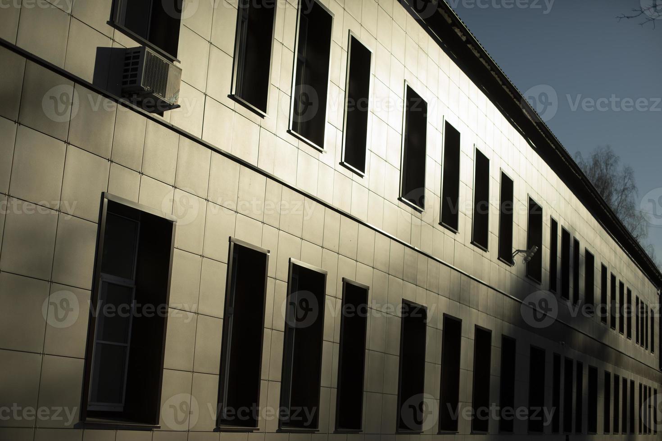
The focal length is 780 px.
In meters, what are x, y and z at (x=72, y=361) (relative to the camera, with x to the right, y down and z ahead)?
(-2.42, 1.32, 7.31)

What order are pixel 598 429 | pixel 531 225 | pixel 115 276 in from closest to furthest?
pixel 115 276 < pixel 531 225 < pixel 598 429

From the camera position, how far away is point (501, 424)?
20.4 metres

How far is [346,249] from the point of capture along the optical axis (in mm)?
12586

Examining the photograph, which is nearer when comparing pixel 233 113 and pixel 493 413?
pixel 233 113

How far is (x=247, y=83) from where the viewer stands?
1091cm

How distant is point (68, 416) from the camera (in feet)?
23.8

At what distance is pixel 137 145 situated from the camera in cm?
825

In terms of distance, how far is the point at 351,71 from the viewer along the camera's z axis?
1372 cm

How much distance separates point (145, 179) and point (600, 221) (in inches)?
1084

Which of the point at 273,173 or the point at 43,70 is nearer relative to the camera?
the point at 43,70

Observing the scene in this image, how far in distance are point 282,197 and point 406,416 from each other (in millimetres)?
5921

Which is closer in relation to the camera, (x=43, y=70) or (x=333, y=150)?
(x=43, y=70)

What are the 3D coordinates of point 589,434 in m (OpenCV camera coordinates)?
(9.75, 8.07, 29.48)

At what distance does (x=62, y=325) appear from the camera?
7.24 m

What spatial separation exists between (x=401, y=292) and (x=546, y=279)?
38.1 ft

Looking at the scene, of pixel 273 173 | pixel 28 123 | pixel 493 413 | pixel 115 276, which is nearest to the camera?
pixel 28 123

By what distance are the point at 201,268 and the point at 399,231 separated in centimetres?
602

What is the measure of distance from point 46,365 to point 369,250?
23.4ft

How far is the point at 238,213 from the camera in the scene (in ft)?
32.8

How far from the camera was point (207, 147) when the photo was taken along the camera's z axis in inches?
370

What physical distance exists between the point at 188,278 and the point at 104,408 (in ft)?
5.55

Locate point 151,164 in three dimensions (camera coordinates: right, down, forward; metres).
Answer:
(-1.94, -0.61, 8.47)
